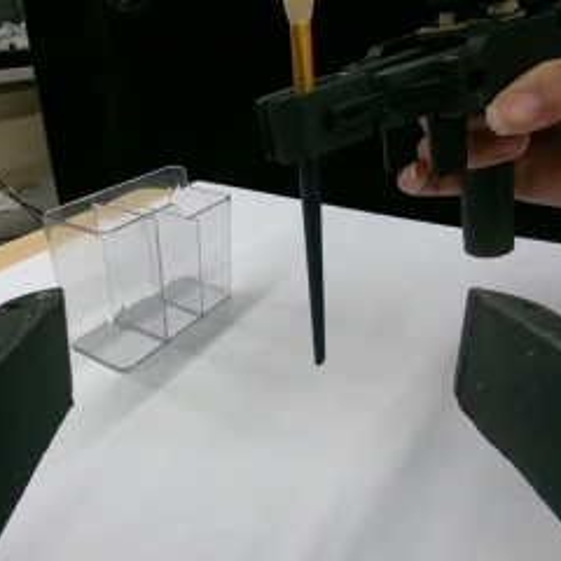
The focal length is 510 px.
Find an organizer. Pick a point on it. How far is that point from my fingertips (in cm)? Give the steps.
Where the fingertips would meet: at (267, 314), depth ≈ 11.4 cm
Organizer: at (139, 281), depth ≈ 32.6 cm
Ahead = object depth − fingertip depth = 32.6 − 11.4 = 21.2 cm
Right of the fingertips ≈ -6.4 cm
Down from the fingertips ≈ -0.7 cm
Distance = √(ahead² + right² + down²) = √(21.2² + (-6.4)² + (-0.7)²) = 22.2 cm
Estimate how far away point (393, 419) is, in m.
0.298
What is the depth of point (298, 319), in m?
0.396
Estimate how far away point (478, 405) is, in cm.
8.7
